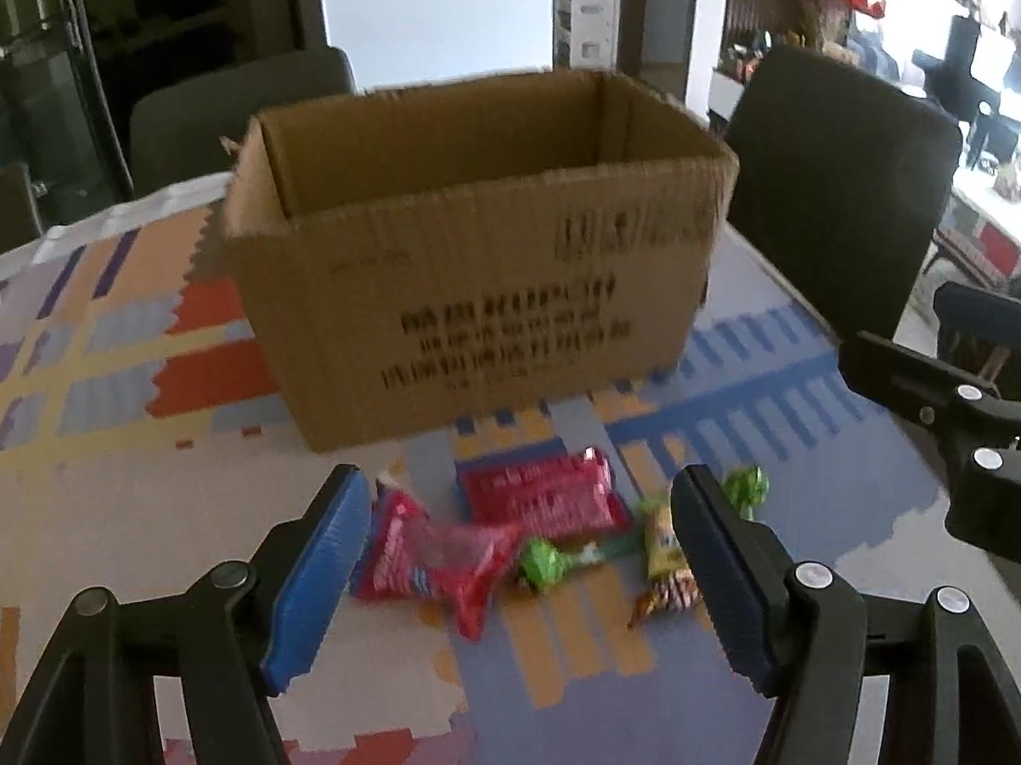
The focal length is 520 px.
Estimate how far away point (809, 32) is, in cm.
200.5
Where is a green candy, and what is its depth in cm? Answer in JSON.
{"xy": [548, 559], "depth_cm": 21.4}
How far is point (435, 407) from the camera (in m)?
0.276
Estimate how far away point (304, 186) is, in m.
0.307
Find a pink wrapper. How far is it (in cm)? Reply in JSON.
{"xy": [434, 554], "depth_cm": 20.8}
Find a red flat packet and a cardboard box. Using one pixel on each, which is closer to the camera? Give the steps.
Red flat packet: at (539, 494), depth ≈ 24.6 cm
Cardboard box: at (476, 261), depth ≈ 21.4 cm
Compare the depths: 21.4 < 24.6
Answer: cardboard box
